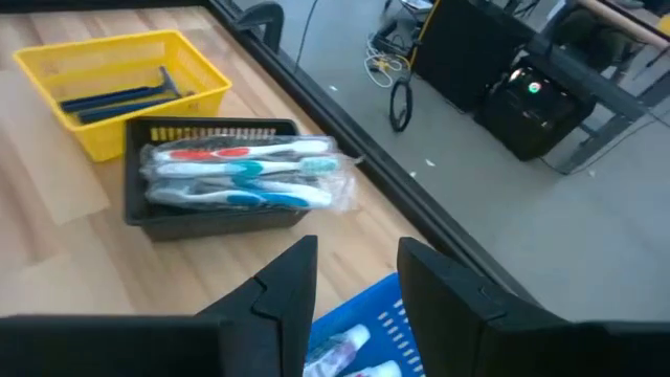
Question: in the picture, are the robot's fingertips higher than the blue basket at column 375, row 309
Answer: Yes

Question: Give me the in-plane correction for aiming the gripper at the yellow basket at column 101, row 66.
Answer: Left by 252 mm, up by 54 mm

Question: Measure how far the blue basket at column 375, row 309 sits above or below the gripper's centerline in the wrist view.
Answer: Down by 140 mm

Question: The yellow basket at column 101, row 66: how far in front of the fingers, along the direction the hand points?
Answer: 277 mm

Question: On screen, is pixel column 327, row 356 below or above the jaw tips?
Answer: Below

